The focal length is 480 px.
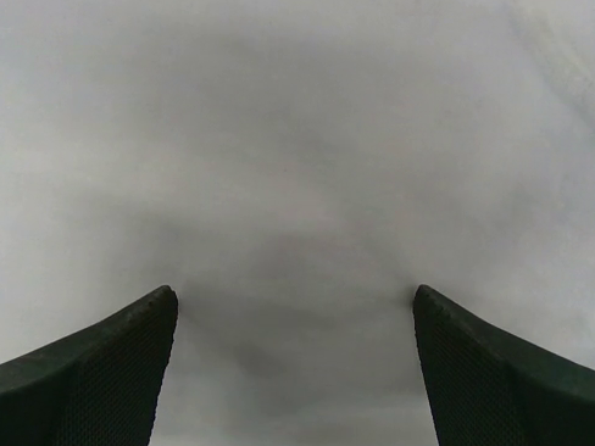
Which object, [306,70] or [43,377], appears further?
[306,70]

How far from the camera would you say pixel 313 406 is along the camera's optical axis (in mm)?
165

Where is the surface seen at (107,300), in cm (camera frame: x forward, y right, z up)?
(15.9, -6.3, -2.6)

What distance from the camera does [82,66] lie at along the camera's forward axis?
14.0 centimetres

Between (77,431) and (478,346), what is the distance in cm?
7.7

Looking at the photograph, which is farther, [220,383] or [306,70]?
[220,383]

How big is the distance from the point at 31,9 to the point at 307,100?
8.3 cm

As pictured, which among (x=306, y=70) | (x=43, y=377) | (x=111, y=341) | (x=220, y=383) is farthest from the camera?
(x=220, y=383)

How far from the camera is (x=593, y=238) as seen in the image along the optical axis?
0.470 feet

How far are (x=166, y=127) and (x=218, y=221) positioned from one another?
3.2cm

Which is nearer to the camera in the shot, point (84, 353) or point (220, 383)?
point (84, 353)

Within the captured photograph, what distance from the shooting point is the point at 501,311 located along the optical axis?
15.1 cm

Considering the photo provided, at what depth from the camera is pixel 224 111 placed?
0.141 meters

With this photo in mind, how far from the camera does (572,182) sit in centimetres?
13.9

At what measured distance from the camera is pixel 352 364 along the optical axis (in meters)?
0.159

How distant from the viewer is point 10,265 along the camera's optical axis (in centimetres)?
15.8

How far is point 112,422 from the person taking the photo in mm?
98

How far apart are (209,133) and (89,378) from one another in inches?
3.10

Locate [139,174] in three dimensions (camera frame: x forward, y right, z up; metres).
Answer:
(0.147, -0.048, 0.015)

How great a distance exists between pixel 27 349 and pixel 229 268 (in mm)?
80

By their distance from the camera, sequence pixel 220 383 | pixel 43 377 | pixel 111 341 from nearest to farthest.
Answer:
pixel 43 377 → pixel 111 341 → pixel 220 383

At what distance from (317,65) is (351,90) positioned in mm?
12

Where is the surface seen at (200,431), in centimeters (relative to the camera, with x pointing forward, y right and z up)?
(17.0, -3.5, -7.5)
